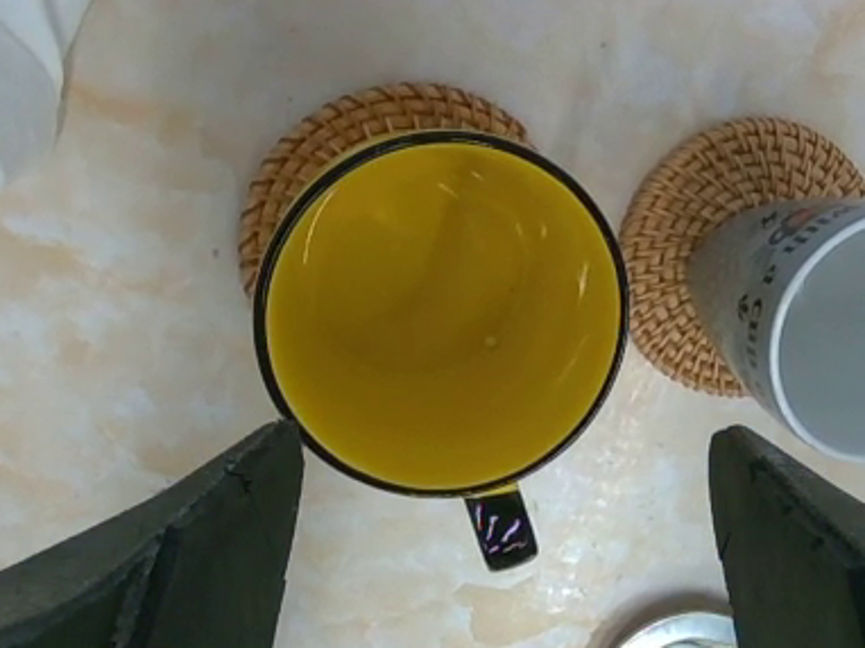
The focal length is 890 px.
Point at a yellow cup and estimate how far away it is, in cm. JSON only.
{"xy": [440, 300], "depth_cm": 29.1}
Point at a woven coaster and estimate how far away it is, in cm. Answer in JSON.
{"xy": [732, 166], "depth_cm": 30.4}
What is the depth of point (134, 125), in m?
0.270
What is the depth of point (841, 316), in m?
0.267
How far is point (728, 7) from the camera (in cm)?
29.6
